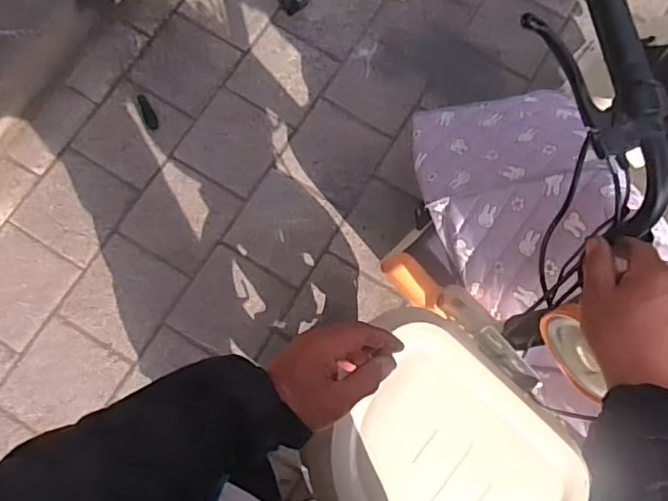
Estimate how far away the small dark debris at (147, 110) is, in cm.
159.1
